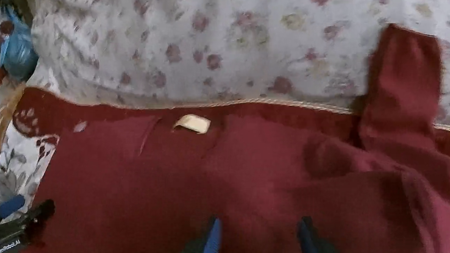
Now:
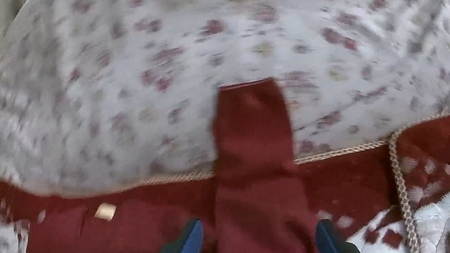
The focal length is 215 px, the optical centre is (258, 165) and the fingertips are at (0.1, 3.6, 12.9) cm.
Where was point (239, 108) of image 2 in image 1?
[404, 51]
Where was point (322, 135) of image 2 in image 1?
out of view
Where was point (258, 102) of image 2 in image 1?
[421, 54]
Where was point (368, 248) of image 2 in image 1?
out of view
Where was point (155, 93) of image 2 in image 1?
[307, 3]
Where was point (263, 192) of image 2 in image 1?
[408, 145]
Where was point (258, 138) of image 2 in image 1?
[415, 88]
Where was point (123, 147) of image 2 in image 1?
[244, 50]
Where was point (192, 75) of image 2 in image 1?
[354, 2]
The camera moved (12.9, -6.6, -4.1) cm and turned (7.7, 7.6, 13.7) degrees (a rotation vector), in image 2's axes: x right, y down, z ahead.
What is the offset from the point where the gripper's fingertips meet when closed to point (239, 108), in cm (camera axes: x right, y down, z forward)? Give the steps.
In image 1: (404, 51)
Lens distortion: too large to triangulate
Depth by eye: about 24.9 cm
Right of the camera: about -2.3 cm
Down from the camera: about -6.9 cm
From the fingertips = (right, down, depth) - fingertips = (-2.3, -6.9, 24.9) - (0.1, 3.6, 12.9) = (-2.4, -10.5, 12.0) cm
Between the fingers? no
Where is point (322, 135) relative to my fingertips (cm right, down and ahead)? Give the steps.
In image 1: out of view, so can't triangulate
Depth by eye: about 27.1 cm
Right of the camera: about 8.4 cm
Down from the camera: about -4.0 cm
From the fingertips = (right, down, depth) - fingertips = (8.4, -4.0, 27.1) - (0.1, 3.6, 12.9) = (8.3, -7.6, 14.2) cm
Between the fingers? no
